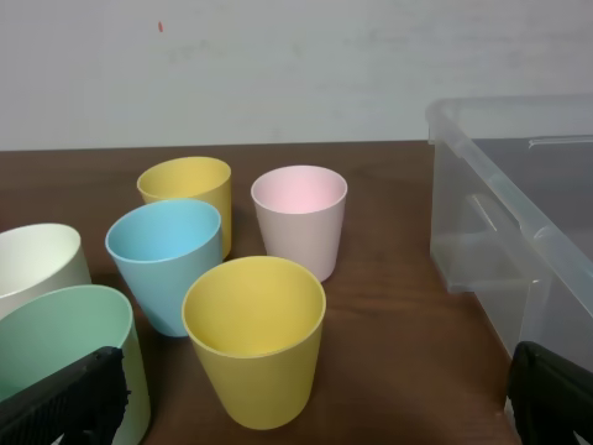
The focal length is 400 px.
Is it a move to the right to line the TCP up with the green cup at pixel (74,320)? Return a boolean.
false
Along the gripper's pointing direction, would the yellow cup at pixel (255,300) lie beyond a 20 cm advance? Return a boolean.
false
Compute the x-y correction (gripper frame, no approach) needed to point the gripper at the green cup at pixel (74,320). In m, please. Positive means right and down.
[-0.136, 0.081]
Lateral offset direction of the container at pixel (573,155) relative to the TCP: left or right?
right
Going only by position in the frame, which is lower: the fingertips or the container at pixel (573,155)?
the fingertips
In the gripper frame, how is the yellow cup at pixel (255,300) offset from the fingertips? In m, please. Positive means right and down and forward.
[-0.033, 0.082, 0.134]
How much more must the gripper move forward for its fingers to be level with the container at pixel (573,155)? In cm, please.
27.6
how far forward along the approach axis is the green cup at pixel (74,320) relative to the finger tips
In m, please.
0.112
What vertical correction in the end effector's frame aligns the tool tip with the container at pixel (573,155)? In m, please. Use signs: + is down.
0.029
